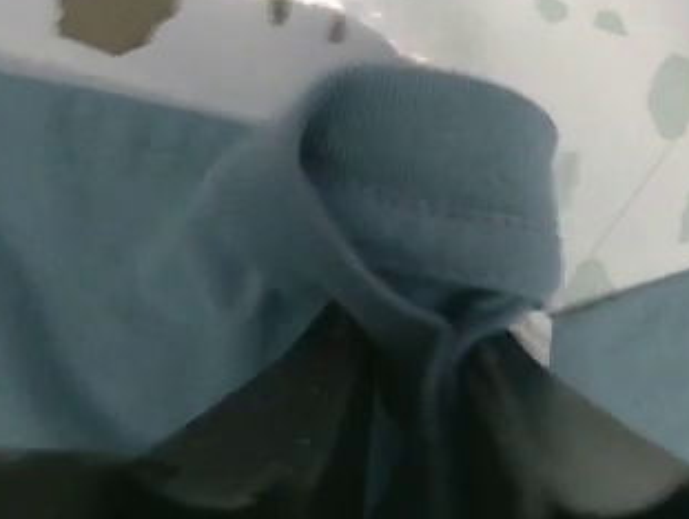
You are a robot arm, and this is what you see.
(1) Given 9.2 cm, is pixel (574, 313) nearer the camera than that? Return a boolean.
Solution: False
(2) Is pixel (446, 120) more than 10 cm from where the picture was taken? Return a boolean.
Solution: True
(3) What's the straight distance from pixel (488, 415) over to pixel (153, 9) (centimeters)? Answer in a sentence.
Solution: Measured in 3D, the distance from pixel (488, 415) to pixel (153, 9) is 10.2 cm.
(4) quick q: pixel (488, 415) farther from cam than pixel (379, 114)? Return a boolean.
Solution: False
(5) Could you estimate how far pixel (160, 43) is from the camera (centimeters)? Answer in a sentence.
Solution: In camera coordinates, pixel (160, 43) has a depth of 15.8 cm.
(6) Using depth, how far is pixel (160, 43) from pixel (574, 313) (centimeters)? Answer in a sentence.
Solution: Measured point to point, pixel (160, 43) and pixel (574, 313) are 10.9 cm apart.
